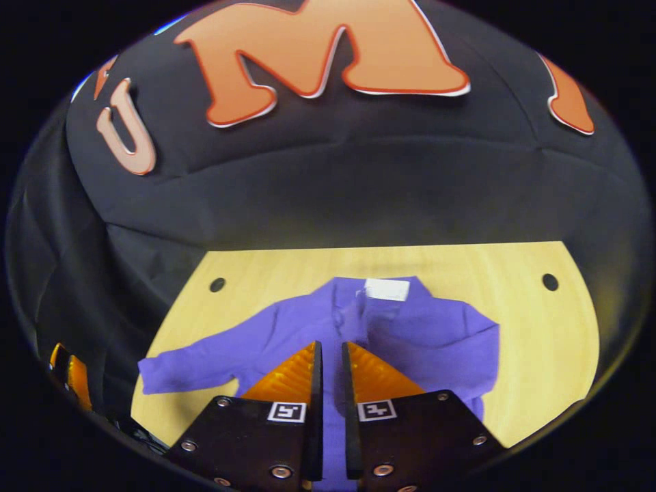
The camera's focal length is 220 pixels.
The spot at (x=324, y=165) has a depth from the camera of 33 centimetres.
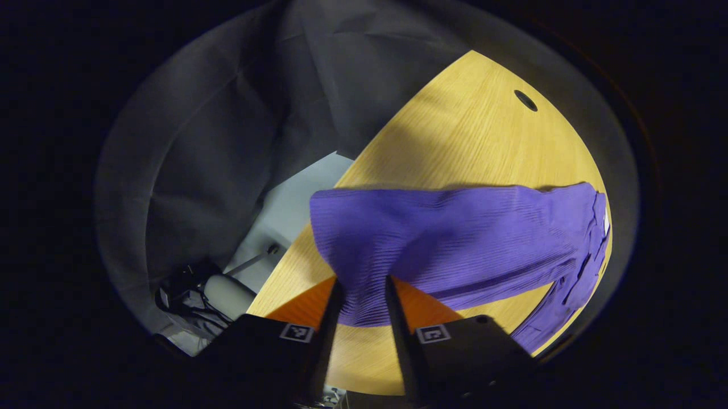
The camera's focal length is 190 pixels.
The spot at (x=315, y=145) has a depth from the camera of 74 centimetres.
